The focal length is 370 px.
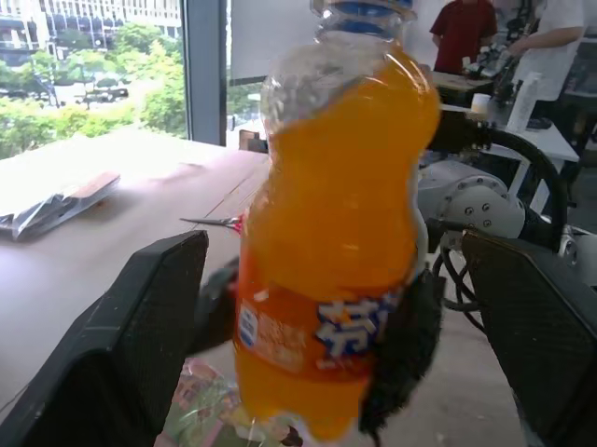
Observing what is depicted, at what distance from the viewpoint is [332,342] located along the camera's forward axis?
11.6 centimetres

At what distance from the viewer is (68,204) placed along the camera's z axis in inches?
20.57

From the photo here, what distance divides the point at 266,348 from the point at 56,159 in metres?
0.790

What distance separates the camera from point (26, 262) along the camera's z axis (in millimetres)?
438

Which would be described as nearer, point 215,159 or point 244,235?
point 244,235

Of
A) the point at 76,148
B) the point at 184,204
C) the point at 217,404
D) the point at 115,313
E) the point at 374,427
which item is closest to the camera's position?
the point at 115,313

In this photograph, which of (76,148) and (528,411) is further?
(76,148)

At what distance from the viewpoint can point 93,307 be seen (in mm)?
64

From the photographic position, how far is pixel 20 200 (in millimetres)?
552

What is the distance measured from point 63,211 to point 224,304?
0.474m

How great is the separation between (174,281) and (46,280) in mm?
425

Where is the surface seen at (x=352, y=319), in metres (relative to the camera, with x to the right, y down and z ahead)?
(0.016, 0.030, 0.114)

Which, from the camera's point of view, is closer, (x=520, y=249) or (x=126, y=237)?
(x=520, y=249)

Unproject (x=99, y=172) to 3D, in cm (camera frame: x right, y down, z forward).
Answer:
(-33.9, -8.8, 61.8)

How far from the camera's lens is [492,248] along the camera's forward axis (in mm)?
86

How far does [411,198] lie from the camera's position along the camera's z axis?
11.3 cm

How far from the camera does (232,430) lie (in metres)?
0.221

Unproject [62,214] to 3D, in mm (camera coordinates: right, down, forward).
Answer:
(-334, -14, 514)

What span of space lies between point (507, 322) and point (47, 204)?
1.904ft

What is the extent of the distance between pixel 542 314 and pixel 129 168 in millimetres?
768

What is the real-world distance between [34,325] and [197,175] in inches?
16.35

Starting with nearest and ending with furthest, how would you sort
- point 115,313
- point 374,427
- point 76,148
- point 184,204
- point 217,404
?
point 115,313 < point 374,427 < point 217,404 < point 184,204 < point 76,148

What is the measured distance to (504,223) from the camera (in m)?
0.245
